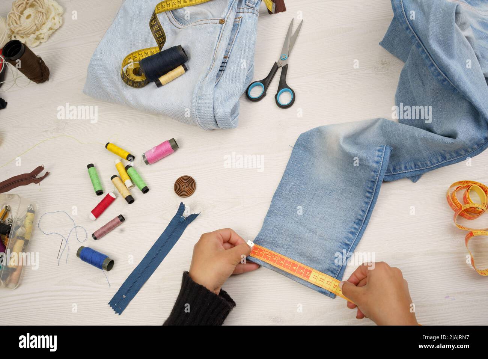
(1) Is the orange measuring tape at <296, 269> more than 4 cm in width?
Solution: no
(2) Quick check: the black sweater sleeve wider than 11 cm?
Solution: no
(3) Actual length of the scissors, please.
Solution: At its longest, the scissors measures roughly 13.5 cm.
